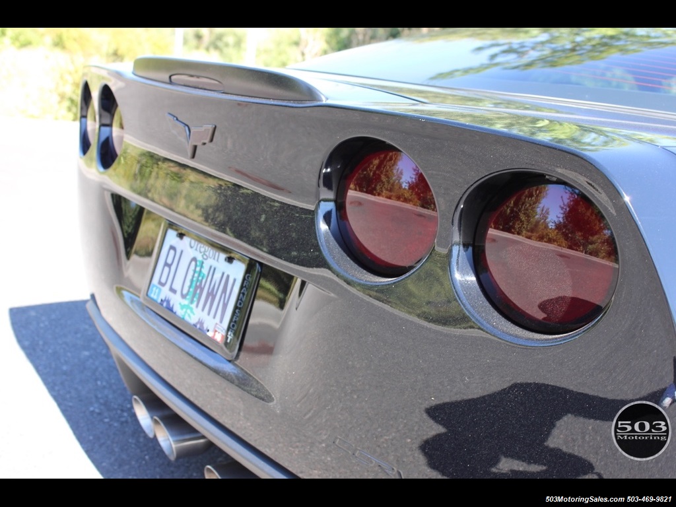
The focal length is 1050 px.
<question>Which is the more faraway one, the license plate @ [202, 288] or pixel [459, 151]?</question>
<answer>The license plate @ [202, 288].</answer>
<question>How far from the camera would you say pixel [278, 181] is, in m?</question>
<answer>I'd estimate 2.03 meters.</answer>
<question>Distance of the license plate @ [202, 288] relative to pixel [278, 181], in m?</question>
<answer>Roughly 0.35 meters.</answer>
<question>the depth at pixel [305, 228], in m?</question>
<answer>It's 1.98 meters away.</answer>
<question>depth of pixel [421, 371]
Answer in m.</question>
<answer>Somewhere near 1.81 meters.</answer>
